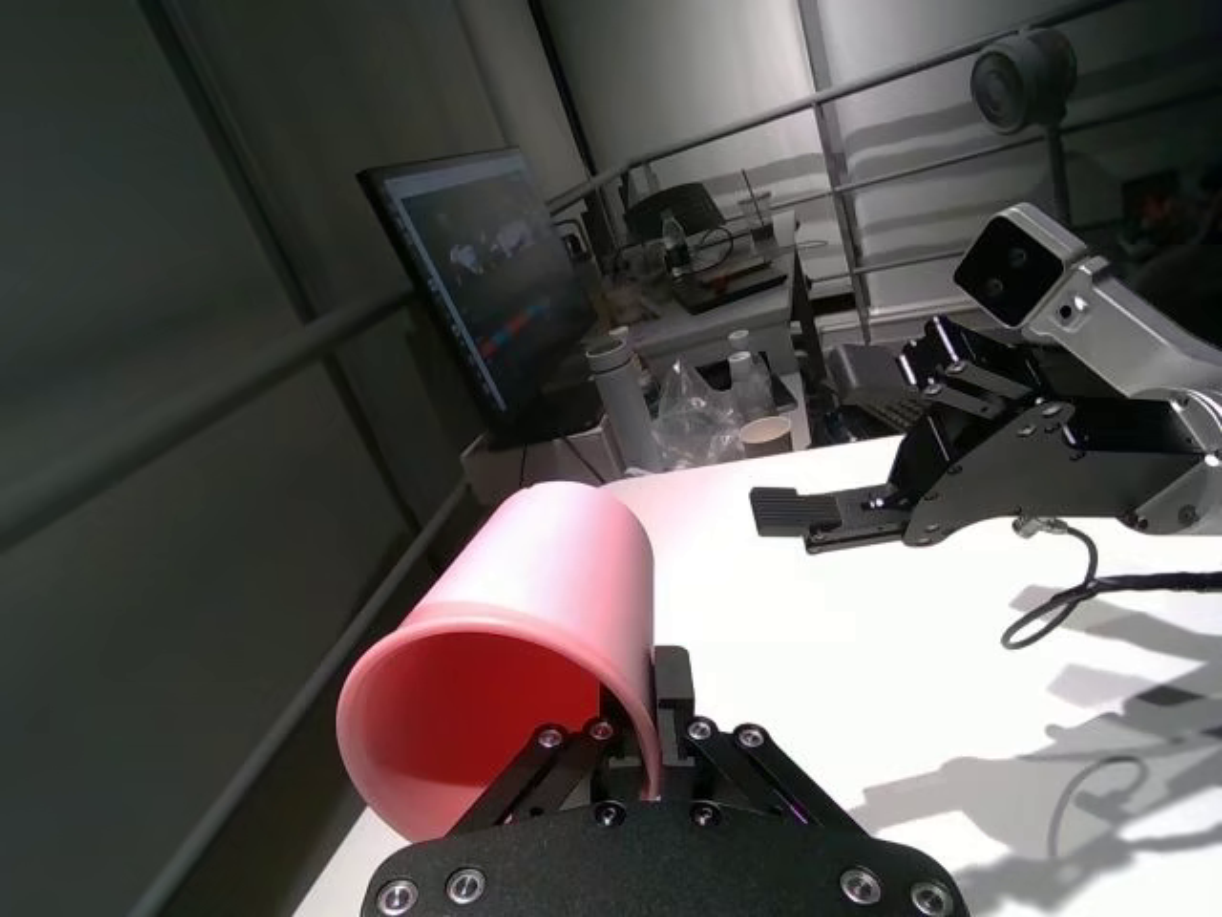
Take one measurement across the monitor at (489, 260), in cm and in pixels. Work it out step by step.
Actual span: about 36.9 cm
Edge pixels: (437, 162), (549, 372)
Apparent span = sqrt((549 - 437)^2 + (372 - 162)^2) = 238 px
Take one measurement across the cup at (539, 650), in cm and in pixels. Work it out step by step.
Actual span: about 6.7 cm
Edge pixels: (343, 687), (651, 630)
Apparent span = sqrt((651 - 343)^2 + (687 - 630)^2) = 313 px
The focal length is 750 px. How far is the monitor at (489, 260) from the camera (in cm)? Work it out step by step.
Depth = focal length * actual span / apparent span = 750 * 36.9 / 238 = 116.3 cm
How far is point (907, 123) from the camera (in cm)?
285.6
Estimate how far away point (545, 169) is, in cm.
286.0
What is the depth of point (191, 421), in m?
0.780
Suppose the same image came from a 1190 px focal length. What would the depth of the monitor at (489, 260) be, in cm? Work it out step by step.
Depth = focal length * actual span / apparent span = 1190 * 36.9 / 238 = 184.5 cm
